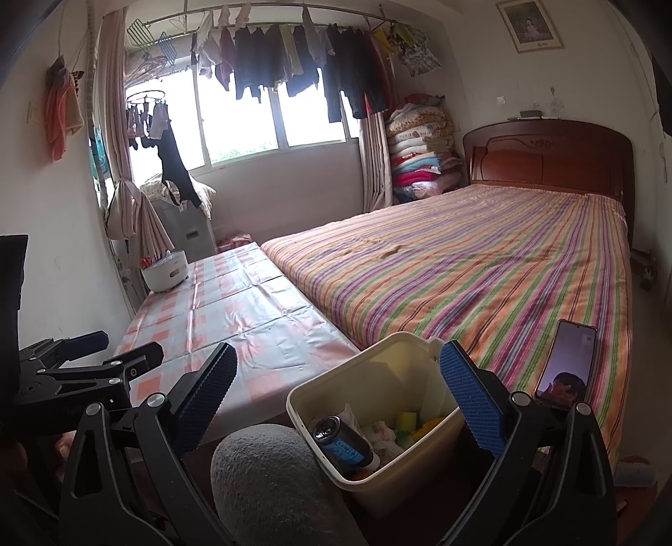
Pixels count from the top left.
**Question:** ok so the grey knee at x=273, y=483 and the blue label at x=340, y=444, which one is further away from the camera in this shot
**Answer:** The blue label

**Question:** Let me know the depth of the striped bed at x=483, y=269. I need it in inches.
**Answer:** 20.7 in

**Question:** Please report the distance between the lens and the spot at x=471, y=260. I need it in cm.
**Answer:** 57.8 cm

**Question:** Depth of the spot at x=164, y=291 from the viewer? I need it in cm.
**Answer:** 86.2 cm

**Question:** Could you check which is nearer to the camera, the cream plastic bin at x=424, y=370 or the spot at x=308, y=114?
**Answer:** The cream plastic bin at x=424, y=370

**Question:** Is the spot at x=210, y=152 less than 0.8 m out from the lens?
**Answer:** No

